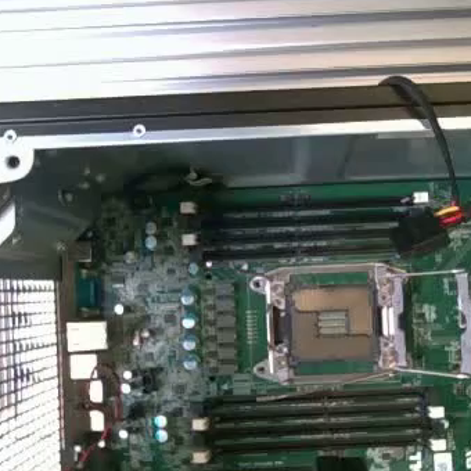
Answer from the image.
Query: Width of the square silver processor near (330, 323) please. I need it in centimetres. Return JSON.
Result: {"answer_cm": 8.7}
Query: Say the depth of the motherboard. I need it in centimetres. Return JSON.
Result: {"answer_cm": 35.8}
Query: What's the camera's distance to the square silver processor near (330, 323)? I need it in centimetres. Return JSON.
Result: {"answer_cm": 35.9}
